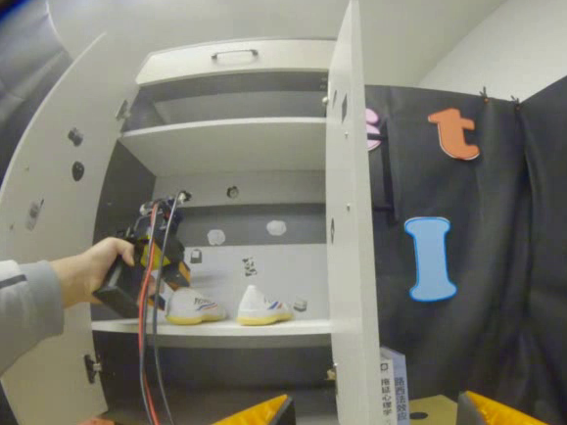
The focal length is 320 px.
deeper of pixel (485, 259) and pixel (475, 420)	Pixel (485, 259).
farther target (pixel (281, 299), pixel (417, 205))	Pixel (417, 205).
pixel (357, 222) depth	26.3 centimetres.
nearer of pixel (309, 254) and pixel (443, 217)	Pixel (309, 254).
